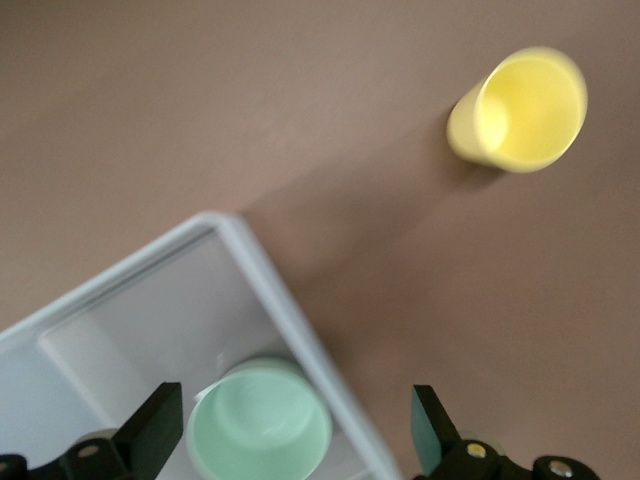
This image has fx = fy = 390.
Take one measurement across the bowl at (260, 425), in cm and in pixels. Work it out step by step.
Actual size ≈ 12.2 cm
Edges: (190, 419), (330, 419)
Apparent size = 330 − 190 = 140 px
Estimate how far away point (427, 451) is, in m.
0.124
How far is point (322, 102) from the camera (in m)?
0.329
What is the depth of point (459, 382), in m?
0.387
